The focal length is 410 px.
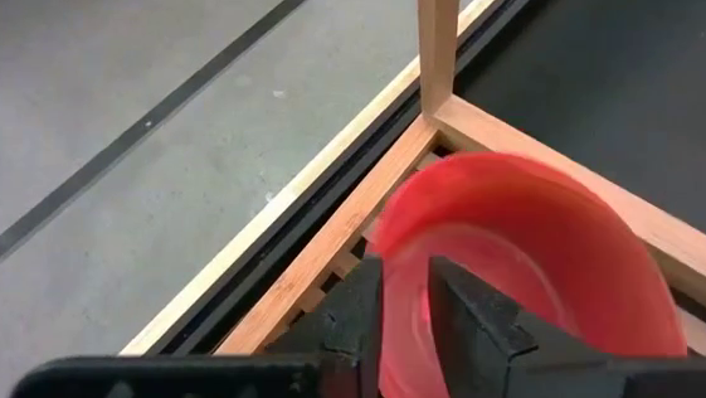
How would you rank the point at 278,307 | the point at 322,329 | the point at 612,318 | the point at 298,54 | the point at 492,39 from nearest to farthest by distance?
the point at 322,329 → the point at 612,318 → the point at 278,307 → the point at 492,39 → the point at 298,54

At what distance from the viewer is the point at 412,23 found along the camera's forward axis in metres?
1.50

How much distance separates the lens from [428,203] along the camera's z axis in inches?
7.34

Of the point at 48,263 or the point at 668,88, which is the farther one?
the point at 48,263

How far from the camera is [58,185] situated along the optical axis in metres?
1.52

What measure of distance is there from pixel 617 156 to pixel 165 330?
0.29 metres

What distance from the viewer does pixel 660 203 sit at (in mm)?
224

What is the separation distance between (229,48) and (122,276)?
3.025ft

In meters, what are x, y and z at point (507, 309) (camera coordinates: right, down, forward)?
(0.028, 0.020, 0.072)

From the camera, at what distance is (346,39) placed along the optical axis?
1517mm

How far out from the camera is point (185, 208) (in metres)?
1.37

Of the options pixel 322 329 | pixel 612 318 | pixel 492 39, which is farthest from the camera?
pixel 492 39

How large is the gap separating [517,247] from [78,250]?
156.5cm

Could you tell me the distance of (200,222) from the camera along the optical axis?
4.377 ft

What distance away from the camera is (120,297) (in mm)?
1292

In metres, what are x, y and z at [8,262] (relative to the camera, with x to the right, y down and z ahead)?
(-1.176, 0.217, 1.422)

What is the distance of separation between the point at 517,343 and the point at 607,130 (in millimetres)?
239

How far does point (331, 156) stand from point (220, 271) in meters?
0.10

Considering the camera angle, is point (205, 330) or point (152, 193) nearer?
point (205, 330)

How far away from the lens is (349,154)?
0.26 metres

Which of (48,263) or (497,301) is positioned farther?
(48,263)

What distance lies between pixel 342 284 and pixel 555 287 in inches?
5.81

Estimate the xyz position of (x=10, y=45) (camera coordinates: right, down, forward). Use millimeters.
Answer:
(-1534, -686, 1873)
